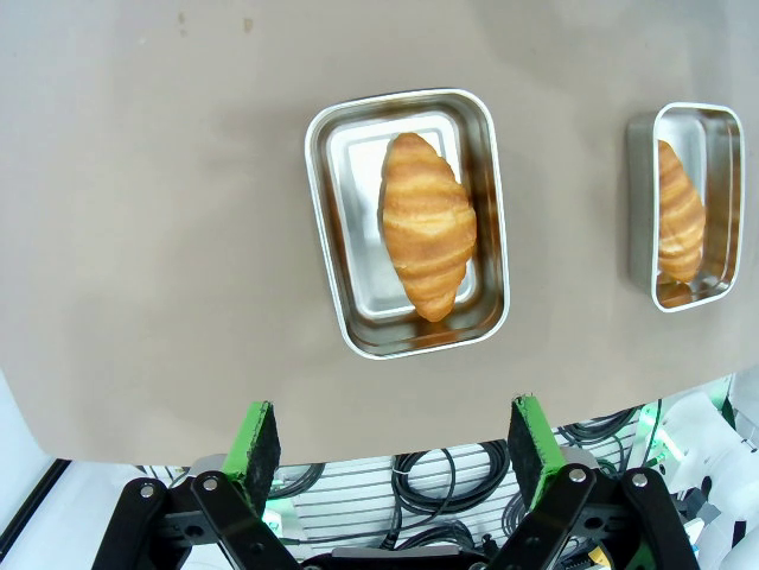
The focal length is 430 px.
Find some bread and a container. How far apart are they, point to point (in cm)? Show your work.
Bread: at (428, 214), depth ≈ 29.2 cm
Container: at (349, 135), depth ≈ 31.5 cm
Offset in the image plane ≈ 8.7 cm
Depth offset = 31.5 - 29.2 = 2.3 cm
Total distance = √(offset in the image plane² + depth offset²) = √(8.7² + 2.3²) = 9.0 cm
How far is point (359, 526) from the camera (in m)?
0.64
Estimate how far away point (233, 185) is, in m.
0.32
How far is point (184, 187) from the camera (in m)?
0.32
